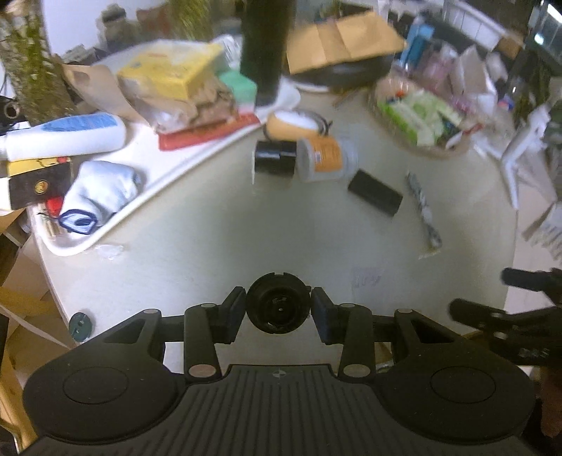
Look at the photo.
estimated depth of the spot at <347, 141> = 0.283 metres
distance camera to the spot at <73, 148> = 0.230 metres
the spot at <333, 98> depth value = 0.416 metres
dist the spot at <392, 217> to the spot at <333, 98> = 0.253 metres
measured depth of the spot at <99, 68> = 0.196 metres
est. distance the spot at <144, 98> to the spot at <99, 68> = 0.074 metres
